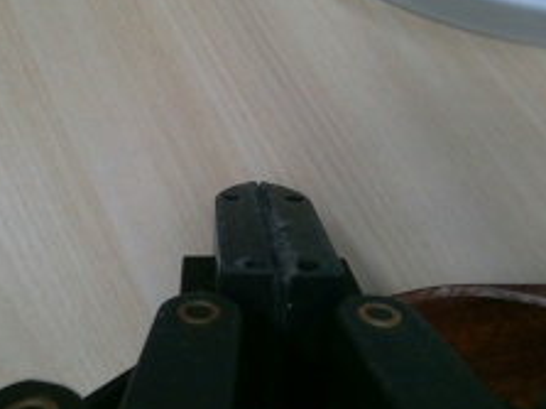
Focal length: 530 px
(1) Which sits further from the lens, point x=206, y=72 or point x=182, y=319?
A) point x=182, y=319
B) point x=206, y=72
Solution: B
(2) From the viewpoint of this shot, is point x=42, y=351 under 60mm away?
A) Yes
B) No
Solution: B
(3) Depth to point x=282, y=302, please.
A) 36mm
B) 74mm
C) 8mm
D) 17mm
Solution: B
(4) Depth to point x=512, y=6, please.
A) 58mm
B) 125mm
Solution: B
